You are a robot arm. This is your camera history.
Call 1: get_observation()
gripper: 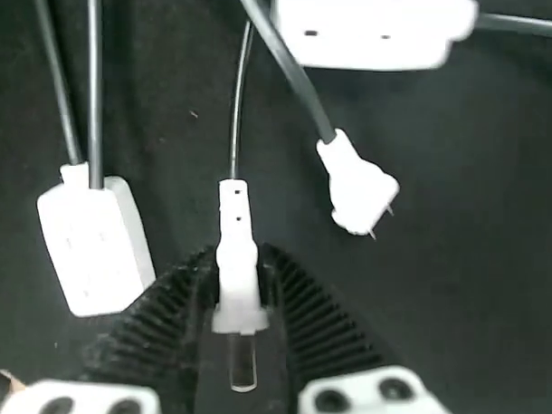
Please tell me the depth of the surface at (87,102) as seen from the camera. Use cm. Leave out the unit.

14.0

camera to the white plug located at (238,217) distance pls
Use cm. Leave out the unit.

12.6

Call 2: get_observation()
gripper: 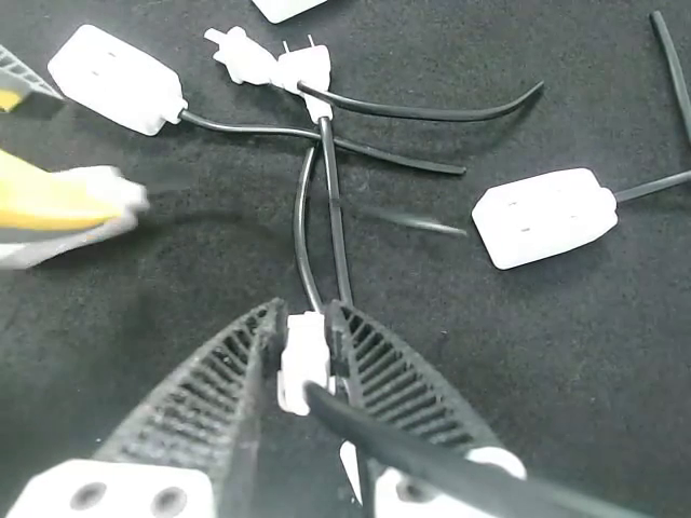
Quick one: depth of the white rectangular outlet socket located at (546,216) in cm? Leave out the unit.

19.0

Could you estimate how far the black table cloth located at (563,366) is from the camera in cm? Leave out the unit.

18.7

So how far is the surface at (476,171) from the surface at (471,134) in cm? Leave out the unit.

1.9

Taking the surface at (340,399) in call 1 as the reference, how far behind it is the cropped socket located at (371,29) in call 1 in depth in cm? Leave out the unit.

4.3

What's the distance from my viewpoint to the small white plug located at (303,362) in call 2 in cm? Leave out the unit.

11.8

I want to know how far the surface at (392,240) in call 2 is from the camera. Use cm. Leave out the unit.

20.6

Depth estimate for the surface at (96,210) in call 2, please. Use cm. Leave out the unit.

15.9

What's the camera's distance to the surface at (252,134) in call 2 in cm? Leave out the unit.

22.5

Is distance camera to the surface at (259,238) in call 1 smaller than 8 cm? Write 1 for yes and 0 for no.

0

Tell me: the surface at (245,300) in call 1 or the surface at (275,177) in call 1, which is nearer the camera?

surface at (245,300) in call 1

